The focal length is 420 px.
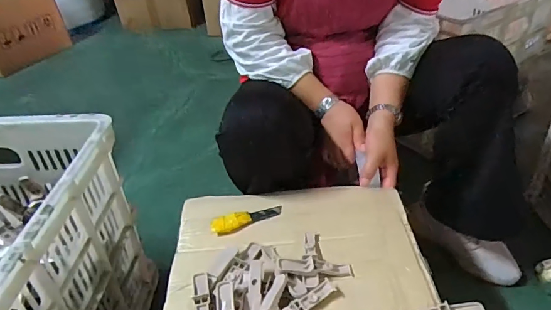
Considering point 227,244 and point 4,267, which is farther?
point 227,244

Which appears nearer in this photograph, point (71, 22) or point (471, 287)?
point (471, 287)

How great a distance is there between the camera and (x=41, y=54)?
204.8 centimetres

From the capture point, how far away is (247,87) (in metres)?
0.730

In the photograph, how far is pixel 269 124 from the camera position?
0.754 m

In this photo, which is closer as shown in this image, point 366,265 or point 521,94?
point 366,265

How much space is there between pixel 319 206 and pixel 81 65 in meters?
1.510

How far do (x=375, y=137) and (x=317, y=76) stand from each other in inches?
6.98

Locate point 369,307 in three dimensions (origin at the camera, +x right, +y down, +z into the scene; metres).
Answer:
(0.115, 0.186, 0.509)

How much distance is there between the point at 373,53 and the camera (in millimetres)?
809

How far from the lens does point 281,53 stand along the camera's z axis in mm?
770

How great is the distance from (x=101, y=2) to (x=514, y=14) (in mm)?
2172

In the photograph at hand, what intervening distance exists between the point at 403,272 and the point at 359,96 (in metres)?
0.383

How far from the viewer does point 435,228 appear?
2.956 feet

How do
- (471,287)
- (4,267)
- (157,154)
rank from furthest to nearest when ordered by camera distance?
(157,154) → (471,287) → (4,267)

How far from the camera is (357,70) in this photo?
2.644 ft

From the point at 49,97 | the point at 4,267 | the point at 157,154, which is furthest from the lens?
the point at 49,97

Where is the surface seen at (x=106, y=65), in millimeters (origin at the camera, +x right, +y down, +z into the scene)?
(-722, -382, 1837)

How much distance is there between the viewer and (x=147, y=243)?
45.82 inches

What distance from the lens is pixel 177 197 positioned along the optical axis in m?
1.270

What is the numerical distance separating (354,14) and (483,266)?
559mm

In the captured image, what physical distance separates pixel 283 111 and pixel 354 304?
0.376 metres

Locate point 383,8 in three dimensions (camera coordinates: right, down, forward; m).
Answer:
(0.196, -0.265, 0.760)
